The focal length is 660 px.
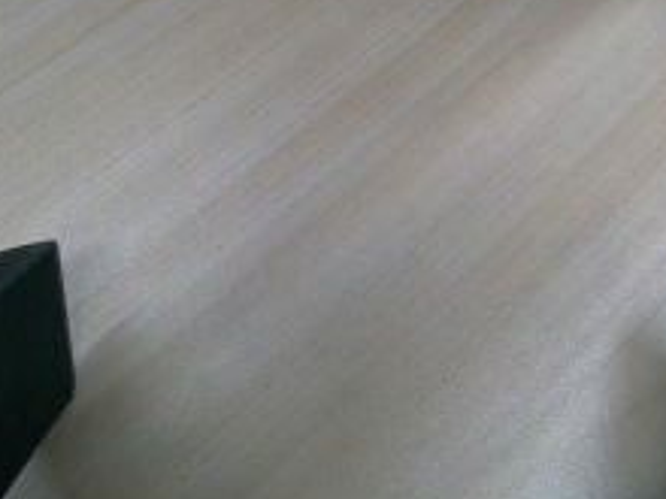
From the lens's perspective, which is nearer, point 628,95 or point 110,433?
point 110,433

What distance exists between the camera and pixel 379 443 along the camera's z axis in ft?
0.311

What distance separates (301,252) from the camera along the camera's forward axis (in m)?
0.107

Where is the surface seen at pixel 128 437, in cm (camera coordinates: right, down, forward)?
(-2.9, 2.7, 9.5)

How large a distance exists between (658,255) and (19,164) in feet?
0.358

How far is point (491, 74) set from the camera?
122 millimetres

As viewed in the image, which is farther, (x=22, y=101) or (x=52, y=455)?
(x=22, y=101)

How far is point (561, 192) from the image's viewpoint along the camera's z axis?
4.39 inches

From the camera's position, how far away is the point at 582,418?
0.096 m

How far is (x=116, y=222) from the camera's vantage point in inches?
4.30

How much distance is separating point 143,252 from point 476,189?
0.186ft

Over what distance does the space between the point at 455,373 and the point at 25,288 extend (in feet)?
0.197

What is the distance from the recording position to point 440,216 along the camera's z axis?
110 millimetres

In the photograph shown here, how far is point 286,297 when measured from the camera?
0.340 ft

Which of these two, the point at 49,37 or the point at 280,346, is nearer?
the point at 280,346

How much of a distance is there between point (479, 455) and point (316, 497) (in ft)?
0.078

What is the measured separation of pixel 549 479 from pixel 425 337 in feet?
0.085

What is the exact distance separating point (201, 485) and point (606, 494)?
0.056 metres

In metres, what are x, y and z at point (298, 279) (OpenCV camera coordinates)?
(-0.006, 0.005, 0.105)

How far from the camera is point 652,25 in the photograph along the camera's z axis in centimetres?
12.7

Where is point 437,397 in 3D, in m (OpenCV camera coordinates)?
(0.015, 0.022, 0.098)
